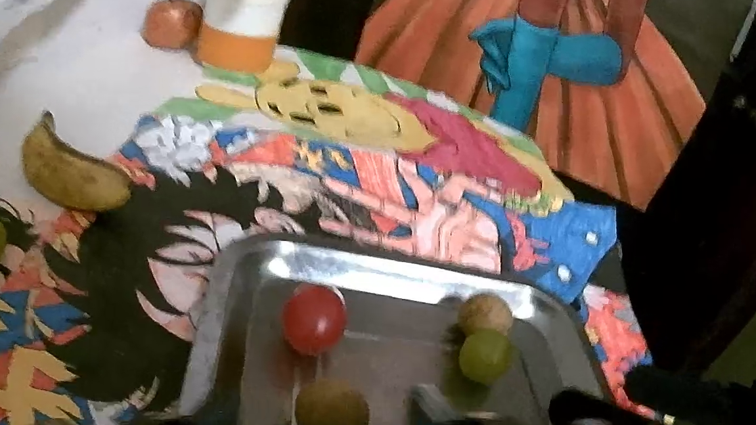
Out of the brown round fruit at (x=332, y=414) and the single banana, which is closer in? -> brown round fruit
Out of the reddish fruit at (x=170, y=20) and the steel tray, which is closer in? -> steel tray
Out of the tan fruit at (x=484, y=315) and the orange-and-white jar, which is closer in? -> tan fruit
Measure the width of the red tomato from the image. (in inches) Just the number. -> 1.1
